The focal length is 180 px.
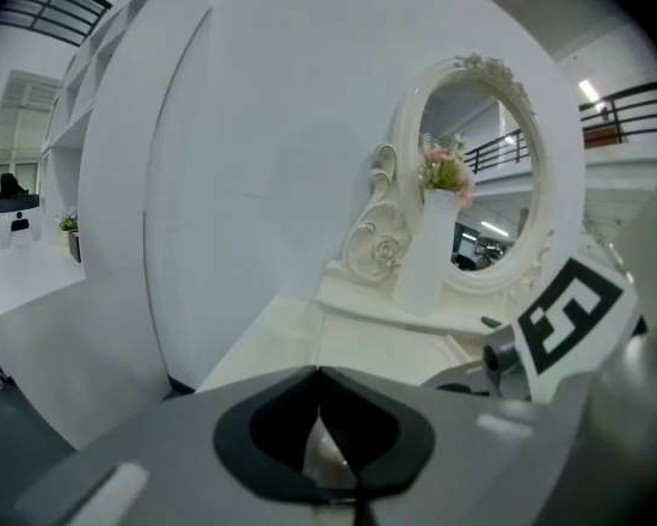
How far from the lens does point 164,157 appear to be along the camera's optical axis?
15.88 inches

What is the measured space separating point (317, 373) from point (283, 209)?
405 millimetres

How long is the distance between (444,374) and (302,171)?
1.506ft

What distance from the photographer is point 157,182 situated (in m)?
0.42

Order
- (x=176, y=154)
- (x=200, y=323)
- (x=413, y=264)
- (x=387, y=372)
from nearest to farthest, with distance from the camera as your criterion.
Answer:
(x=387, y=372)
(x=413, y=264)
(x=176, y=154)
(x=200, y=323)

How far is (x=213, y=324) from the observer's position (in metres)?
0.52

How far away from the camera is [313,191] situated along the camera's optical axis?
0.42m

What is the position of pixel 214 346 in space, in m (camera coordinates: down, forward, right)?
(0.303, 0.543, -0.418)

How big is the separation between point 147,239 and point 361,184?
2.384 ft

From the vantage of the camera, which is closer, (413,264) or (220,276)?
(413,264)

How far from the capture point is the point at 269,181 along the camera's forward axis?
0.42m

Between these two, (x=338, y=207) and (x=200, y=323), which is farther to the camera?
(x=200, y=323)

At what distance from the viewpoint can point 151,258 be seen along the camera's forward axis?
483 millimetres

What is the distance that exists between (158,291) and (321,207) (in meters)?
0.68

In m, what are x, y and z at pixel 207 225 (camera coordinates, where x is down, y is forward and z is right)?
(-0.115, 0.450, -0.346)

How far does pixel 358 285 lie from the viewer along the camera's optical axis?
0.42 m

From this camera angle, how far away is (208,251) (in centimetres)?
46.7

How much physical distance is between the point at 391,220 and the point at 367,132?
0.22 meters

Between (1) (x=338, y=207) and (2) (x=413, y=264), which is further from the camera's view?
(1) (x=338, y=207)

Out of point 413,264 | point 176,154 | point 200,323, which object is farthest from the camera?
point 200,323

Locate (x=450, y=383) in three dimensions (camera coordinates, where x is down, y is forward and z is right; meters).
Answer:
(0.096, 0.115, 0.103)

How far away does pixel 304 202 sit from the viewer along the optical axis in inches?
16.81

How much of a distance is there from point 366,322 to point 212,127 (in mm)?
634
